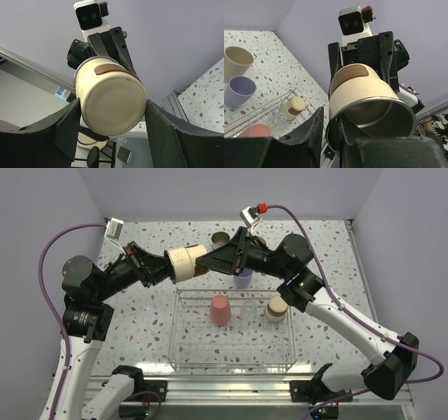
Q1. Looking at the image, is the cup near x=359, y=91 situated on the gripper's left or right?
A1. That's right.

